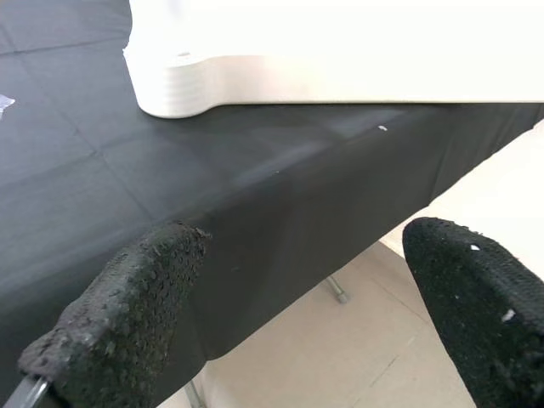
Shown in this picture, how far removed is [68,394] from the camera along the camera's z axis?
0.051 metres

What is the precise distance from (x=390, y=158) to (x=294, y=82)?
0.088 meters

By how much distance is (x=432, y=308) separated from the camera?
86 millimetres

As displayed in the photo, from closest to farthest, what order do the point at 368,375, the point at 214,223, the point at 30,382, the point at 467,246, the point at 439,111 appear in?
1. the point at 30,382
2. the point at 467,246
3. the point at 214,223
4. the point at 439,111
5. the point at 368,375

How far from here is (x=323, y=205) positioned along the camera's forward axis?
0.749ft

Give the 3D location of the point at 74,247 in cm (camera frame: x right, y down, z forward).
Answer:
(-9.0, 1.9, 15.5)

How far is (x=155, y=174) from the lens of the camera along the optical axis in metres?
0.190

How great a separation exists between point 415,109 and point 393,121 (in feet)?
0.091

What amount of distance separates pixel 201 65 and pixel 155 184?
0.077 metres

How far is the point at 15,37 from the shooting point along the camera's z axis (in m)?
0.331

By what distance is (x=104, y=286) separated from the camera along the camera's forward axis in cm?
6.2

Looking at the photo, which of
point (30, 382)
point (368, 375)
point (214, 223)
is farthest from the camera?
point (368, 375)

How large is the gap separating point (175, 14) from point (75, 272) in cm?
14.7

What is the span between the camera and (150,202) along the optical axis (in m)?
0.175

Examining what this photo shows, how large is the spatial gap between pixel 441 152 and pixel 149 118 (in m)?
0.242

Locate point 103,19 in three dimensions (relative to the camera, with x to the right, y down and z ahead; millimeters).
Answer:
(-191, -209, 385)

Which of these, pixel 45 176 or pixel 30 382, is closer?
pixel 30 382

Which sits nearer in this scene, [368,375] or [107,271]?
[107,271]

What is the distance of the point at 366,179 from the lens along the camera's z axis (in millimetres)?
246

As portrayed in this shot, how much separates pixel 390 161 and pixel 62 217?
211 millimetres

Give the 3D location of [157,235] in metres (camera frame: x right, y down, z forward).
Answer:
(-0.027, 0.007, 0.080)

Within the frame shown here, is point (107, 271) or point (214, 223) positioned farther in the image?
point (214, 223)

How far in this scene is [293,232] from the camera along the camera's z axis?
0.225 meters
